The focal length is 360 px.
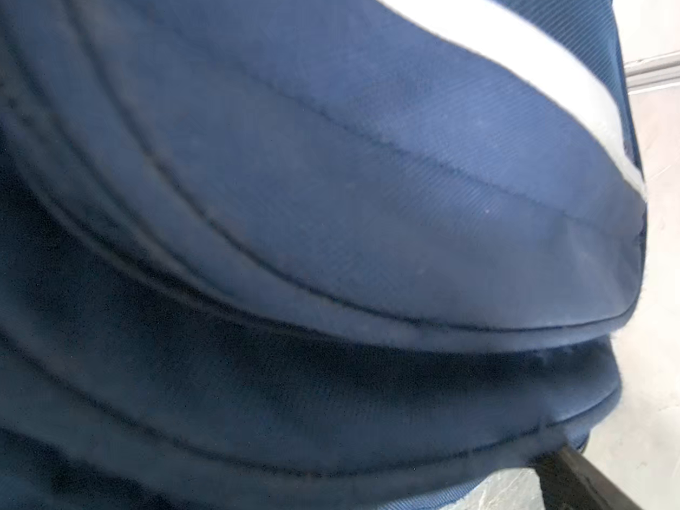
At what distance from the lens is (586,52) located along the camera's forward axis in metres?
0.086

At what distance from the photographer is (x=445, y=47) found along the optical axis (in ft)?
0.211

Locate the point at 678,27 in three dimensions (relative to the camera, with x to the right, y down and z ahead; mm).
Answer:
(494, -309, 487)

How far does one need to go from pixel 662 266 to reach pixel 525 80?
650 millimetres

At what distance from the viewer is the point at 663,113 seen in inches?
21.94

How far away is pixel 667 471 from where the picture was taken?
0.458m

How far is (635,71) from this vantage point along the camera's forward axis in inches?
22.45

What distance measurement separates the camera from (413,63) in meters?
0.062

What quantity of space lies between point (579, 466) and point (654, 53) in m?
0.726

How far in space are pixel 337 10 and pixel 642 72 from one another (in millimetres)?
762

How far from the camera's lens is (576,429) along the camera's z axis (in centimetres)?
8.3

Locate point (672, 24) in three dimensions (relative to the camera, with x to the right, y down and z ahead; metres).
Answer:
(0.482, -0.312, 0.486)

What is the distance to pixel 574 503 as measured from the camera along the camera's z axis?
0.071m

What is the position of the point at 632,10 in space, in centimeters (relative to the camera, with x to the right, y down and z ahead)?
(42.1, -32.9, 48.9)

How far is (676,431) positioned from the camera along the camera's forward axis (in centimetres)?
46.2

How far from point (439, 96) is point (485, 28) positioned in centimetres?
1.6
